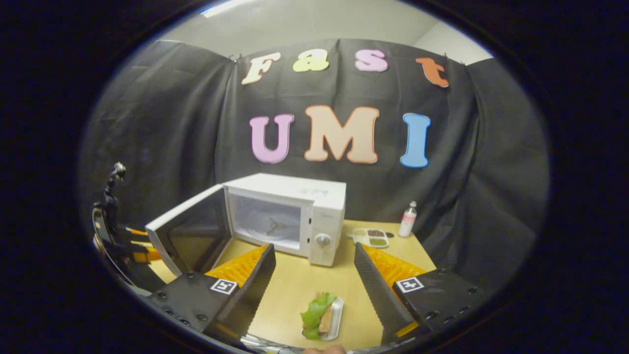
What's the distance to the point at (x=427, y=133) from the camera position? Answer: about 63.4cm
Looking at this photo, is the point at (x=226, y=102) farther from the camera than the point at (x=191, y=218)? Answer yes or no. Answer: yes
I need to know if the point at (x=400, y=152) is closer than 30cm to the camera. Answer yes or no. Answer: no
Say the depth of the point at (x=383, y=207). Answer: about 76.5cm
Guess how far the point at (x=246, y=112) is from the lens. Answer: about 83.3cm
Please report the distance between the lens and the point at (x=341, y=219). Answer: about 39.1cm
